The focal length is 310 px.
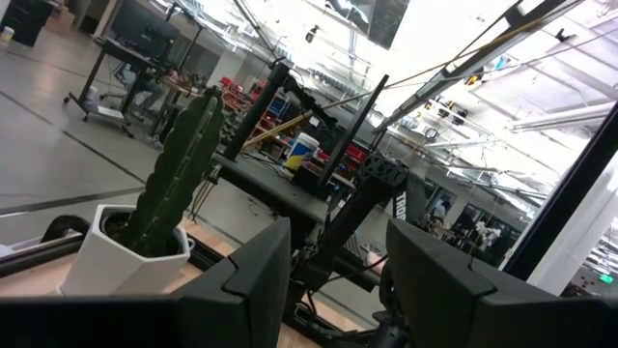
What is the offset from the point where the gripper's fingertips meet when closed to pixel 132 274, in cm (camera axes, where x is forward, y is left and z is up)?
(28.4, 23.8, -10.4)

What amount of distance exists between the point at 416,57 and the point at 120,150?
3.461 m

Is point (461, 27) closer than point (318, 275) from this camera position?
No

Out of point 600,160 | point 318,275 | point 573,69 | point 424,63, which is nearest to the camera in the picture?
point 600,160

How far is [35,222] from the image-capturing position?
178.2cm

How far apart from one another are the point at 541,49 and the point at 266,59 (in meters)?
3.331

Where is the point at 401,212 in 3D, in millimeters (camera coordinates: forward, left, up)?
(469, -134, -53)

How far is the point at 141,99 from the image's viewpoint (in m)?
3.924

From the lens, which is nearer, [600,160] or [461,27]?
[600,160]

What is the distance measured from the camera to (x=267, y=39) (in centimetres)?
450.5

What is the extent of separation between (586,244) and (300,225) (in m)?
3.510

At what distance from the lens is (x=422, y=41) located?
3.260m

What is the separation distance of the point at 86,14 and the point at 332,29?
3.552 metres

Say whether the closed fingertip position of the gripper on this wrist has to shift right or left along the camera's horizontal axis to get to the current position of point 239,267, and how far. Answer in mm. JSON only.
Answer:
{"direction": "left", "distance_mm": 26}

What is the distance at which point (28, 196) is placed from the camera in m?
1.949

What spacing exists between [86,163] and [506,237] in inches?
190.70

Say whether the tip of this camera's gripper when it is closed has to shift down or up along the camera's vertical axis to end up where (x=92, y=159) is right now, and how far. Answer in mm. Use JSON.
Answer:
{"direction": "up", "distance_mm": 171}

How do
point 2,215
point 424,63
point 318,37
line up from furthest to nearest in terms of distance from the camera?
point 318,37 → point 424,63 → point 2,215

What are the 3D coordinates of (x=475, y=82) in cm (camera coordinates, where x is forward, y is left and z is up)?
(360.5, -189.7, 109.2)

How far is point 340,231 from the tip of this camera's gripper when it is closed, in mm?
532

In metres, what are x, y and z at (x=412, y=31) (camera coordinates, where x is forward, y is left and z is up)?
(3.203, -1.037, 1.497)

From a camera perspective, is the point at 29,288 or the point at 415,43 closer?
the point at 29,288

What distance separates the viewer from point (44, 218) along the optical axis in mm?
1842

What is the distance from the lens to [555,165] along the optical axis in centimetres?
358.8

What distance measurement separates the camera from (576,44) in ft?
7.582

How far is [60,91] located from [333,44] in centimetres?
360.4

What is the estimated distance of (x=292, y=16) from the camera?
4.404 m
